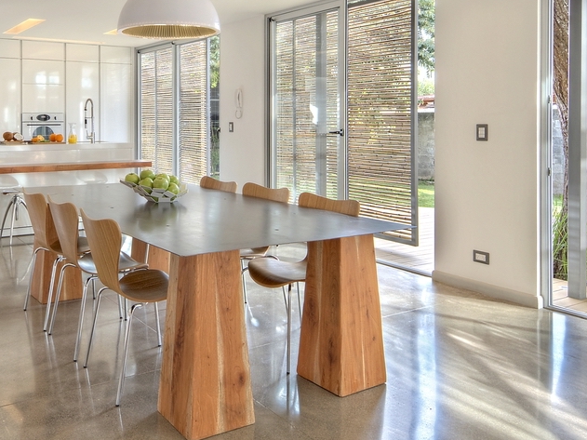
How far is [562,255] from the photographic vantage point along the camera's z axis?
5003 mm

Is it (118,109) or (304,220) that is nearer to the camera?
(304,220)

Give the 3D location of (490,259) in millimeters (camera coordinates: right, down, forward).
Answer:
(1439, 283, 4717)

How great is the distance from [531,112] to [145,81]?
6992 mm

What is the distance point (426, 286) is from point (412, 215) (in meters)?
0.77

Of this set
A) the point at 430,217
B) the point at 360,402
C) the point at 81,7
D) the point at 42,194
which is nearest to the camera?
the point at 360,402

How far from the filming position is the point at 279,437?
2.62 m

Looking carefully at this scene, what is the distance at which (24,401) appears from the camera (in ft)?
9.73

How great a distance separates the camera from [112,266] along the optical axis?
9.37 feet

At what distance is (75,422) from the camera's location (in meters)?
2.76

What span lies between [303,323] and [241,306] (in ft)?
1.93

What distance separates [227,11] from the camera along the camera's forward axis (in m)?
6.82

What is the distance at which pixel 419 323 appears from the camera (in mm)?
4098

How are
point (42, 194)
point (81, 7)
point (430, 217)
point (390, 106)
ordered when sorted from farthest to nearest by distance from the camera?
point (430, 217)
point (81, 7)
point (390, 106)
point (42, 194)

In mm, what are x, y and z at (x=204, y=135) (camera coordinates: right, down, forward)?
(-1160, -1104, 8411)

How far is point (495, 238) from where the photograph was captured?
467 cm

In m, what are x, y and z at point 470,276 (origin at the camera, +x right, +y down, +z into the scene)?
(1.34, 0.43, 4.91)

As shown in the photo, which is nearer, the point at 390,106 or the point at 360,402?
the point at 360,402

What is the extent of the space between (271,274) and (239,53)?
4.72 m

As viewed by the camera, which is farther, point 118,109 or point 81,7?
point 118,109

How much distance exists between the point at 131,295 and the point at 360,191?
342 cm

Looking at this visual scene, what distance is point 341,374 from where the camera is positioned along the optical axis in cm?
299

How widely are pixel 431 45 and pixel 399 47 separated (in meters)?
4.26
